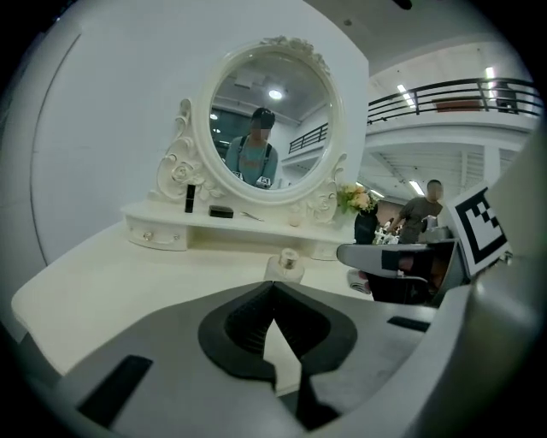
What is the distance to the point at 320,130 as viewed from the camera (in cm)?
45.0

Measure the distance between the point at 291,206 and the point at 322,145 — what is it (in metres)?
0.292

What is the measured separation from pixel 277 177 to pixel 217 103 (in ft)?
1.064

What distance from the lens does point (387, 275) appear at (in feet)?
0.285

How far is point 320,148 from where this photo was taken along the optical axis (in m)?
0.470

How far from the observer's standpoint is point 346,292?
0.924 feet

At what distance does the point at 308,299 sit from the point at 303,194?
0.417 meters

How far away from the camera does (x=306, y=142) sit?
0.454m

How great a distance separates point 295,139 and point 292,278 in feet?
1.536

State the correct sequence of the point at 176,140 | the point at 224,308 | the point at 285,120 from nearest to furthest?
the point at 224,308
the point at 176,140
the point at 285,120

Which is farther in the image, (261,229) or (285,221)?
(285,221)

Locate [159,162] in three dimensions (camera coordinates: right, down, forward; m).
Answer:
(-0.335, -0.165, 0.292)

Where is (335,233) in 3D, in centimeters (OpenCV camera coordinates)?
(26.0, 5.9, 50.4)

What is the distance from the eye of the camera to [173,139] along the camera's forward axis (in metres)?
0.288

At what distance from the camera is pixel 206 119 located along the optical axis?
301 millimetres

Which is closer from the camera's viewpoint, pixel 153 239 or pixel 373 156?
pixel 153 239

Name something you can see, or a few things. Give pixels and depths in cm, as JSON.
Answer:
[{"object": "small container", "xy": [287, 263], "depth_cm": 20.5}]

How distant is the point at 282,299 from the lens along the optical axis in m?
0.084
